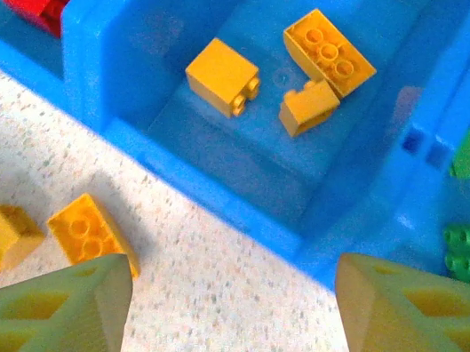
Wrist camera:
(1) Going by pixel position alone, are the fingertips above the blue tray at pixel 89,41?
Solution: no
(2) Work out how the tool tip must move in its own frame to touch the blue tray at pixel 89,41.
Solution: left: 2.5 inches; up: 1.7 inches; forward: 3.6 inches
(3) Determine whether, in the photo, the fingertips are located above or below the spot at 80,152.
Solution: below
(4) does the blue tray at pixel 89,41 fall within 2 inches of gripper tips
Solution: no
